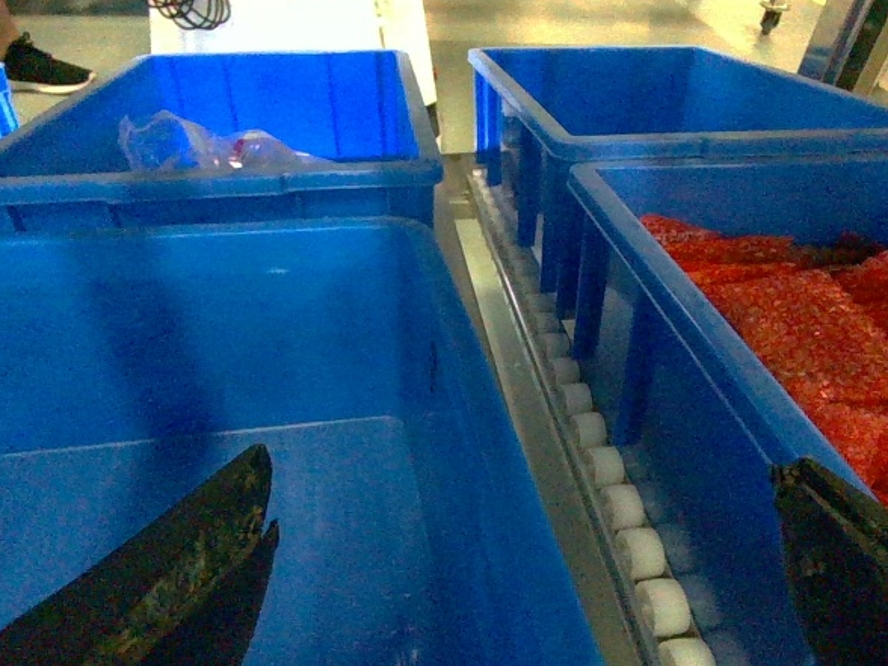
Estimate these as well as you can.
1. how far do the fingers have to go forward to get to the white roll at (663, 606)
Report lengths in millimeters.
roughly 146 millimeters
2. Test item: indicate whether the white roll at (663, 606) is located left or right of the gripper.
right
